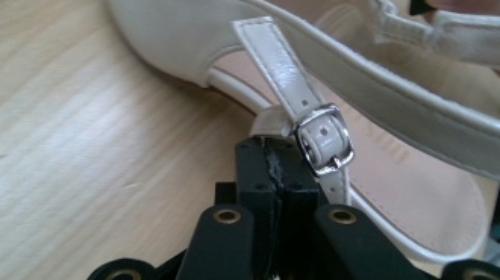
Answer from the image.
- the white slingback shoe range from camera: 4.9 inches
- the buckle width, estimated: 0.6 inches
